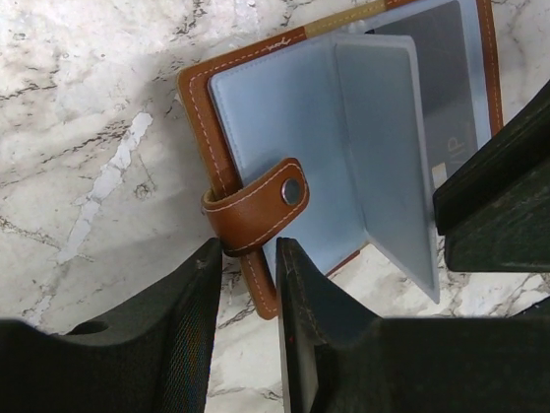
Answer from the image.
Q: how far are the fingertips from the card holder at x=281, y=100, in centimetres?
5.4 centimetres from the fingertips.

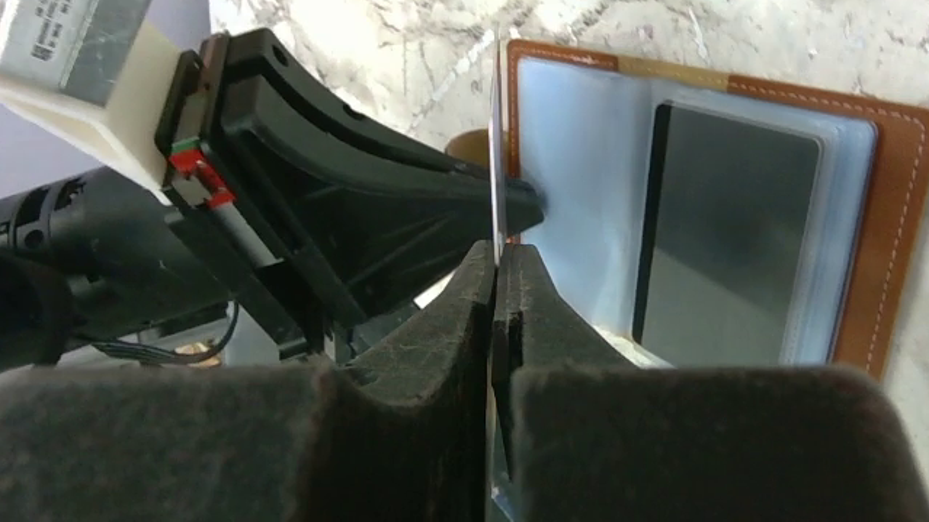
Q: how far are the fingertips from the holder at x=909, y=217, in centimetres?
10.0 centimetres from the fingertips.

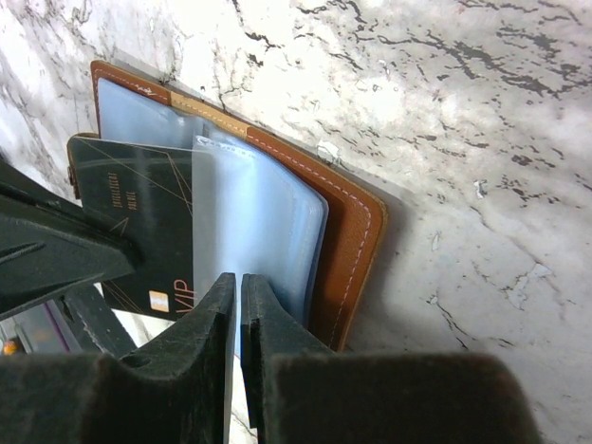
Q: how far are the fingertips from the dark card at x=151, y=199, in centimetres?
4.6 centimetres from the fingertips.

